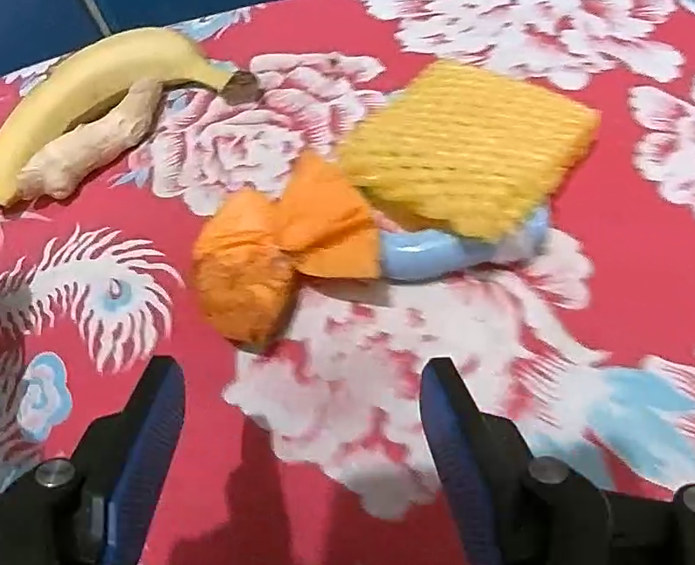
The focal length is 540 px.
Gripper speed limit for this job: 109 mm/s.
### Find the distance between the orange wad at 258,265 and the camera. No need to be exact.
Approximately 17 centimetres.

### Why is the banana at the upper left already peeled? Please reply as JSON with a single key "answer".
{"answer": "The banana isn't peeled; its yellow skin is still on."}

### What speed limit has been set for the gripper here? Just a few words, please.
109 mm/s

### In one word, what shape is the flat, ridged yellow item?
Square

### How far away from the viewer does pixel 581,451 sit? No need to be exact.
Approximately 14 centimetres.

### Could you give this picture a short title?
Gripper Above a Floral Tablecloth

